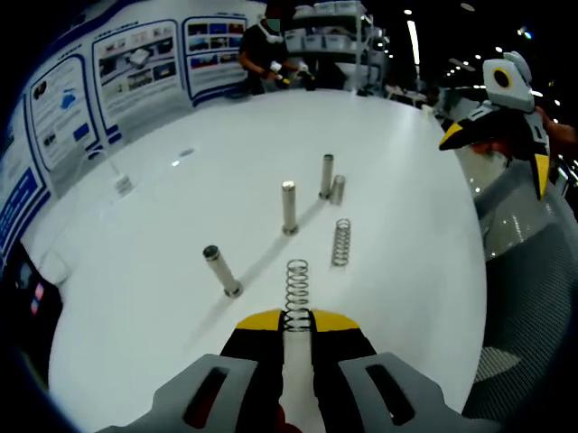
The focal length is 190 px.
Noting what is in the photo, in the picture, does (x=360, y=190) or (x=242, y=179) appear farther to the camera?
(x=242, y=179)

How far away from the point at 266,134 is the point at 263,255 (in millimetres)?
345

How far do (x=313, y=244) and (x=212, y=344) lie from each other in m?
0.13

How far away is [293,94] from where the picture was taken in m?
1.05

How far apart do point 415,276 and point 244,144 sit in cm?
39.2

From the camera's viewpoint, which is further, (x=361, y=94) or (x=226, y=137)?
(x=361, y=94)

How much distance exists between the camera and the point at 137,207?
248mm

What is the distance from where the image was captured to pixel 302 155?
13.26 inches

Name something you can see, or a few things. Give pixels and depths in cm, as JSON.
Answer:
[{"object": "pins", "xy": [289, 207], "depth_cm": 17.7}]

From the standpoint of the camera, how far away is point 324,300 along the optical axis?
14.8 centimetres

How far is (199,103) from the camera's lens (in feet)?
5.69

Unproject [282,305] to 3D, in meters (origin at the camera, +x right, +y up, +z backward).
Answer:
(-0.008, -0.069, -0.147)

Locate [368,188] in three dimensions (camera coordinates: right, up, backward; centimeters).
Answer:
(11.0, 4.7, -26.0)

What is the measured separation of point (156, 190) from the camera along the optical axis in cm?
27.7

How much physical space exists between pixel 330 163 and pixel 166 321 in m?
0.24

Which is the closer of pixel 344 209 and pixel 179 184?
pixel 344 209

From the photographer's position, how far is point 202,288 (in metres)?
0.16

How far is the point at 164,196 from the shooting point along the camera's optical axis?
0.26 metres
